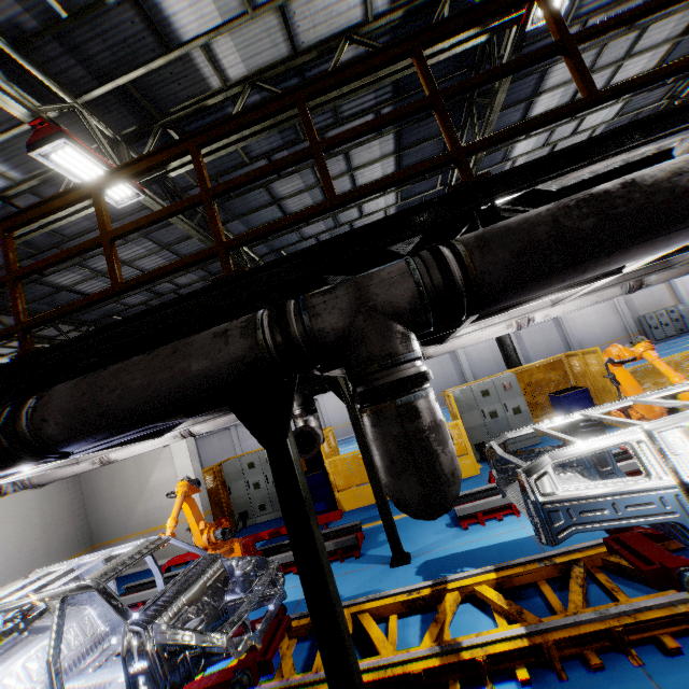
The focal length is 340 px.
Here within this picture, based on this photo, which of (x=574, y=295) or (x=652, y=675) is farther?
(x=574, y=295)

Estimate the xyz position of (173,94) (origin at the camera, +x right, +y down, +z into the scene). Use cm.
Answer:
(-312, -458, 630)

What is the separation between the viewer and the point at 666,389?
449 cm

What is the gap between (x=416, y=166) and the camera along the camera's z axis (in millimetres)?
2621

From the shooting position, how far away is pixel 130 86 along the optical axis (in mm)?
5883

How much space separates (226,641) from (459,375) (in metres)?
25.5

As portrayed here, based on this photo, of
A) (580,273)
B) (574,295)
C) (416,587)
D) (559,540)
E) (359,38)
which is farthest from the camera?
(359,38)

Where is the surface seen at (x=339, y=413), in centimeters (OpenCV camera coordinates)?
(-40, 570, 2828)

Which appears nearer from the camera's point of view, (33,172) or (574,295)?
(574,295)

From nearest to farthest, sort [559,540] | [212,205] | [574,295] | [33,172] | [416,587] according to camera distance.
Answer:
[212,205] → [559,540] → [416,587] → [574,295] → [33,172]

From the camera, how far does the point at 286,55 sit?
627 cm

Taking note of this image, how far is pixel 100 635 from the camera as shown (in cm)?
552

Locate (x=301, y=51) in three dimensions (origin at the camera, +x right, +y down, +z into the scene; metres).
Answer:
(-0.77, -5.33, 6.26)

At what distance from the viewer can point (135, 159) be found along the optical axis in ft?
9.89

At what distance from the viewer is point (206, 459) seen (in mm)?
29984

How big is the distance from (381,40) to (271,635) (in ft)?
32.6

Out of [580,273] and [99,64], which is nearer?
[580,273]

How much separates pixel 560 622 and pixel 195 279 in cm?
1391

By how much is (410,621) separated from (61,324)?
15.6 meters

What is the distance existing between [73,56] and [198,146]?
4572 millimetres

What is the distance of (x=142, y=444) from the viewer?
729 centimetres

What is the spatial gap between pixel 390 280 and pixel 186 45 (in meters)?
6.32

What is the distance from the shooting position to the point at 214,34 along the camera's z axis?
552 cm
